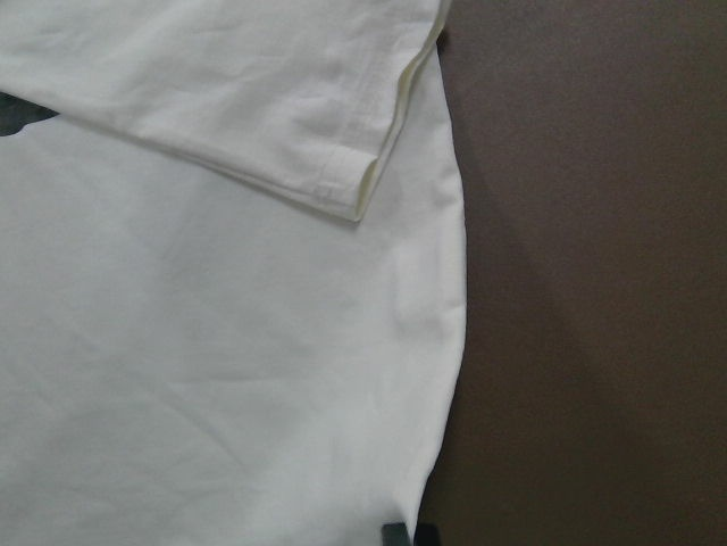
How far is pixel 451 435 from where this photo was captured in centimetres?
22.0

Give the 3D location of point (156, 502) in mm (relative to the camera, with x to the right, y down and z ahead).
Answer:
(-95, 105, 239)

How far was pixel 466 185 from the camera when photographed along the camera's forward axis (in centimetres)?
22.2

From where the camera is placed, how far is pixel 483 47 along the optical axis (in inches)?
8.79

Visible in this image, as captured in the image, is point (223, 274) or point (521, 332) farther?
point (223, 274)

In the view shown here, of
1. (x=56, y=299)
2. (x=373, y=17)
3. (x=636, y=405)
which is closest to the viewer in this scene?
(x=636, y=405)

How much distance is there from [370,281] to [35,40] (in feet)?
0.688

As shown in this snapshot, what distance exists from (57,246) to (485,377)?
0.211m

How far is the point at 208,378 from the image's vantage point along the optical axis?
0.779 ft

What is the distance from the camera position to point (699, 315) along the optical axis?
20.3 centimetres

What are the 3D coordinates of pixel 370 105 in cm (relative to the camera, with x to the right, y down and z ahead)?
(0.3, -7.2, 22.9)

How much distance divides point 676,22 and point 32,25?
29.8cm

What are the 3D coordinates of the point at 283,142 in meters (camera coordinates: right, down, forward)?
(-0.036, -0.057, 0.233)

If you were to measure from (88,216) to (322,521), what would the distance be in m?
0.178

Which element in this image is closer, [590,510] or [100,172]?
[590,510]

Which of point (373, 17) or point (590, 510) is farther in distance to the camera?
point (373, 17)

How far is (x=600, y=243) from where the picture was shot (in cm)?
21.1

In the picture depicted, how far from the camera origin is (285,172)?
0.763ft

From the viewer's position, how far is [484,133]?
22.2 centimetres

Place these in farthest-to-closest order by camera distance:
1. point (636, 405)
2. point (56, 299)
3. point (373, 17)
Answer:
point (56, 299) > point (373, 17) > point (636, 405)

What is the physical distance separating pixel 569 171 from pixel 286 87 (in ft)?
0.419

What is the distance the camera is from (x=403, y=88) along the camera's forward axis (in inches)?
9.00

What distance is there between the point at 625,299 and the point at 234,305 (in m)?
0.165
